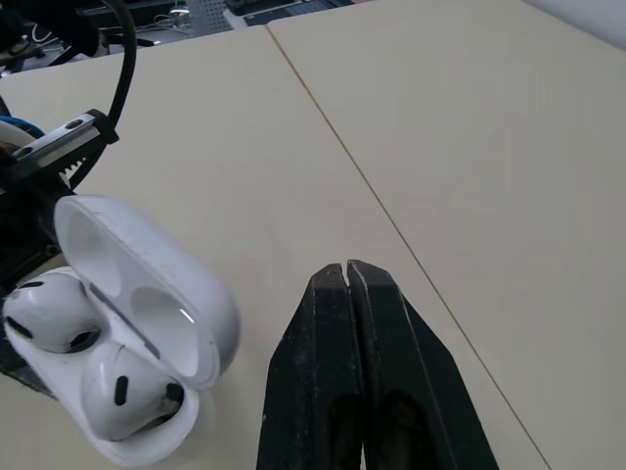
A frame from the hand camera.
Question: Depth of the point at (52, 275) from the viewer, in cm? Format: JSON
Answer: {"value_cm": 14}

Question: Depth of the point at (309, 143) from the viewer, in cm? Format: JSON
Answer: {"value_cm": 40}

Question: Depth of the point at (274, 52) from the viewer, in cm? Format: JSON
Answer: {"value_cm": 55}

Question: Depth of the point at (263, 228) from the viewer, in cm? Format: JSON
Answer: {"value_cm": 32}

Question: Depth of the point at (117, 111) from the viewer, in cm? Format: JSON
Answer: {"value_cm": 19}

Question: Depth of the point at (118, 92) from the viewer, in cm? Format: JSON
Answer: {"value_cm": 18}

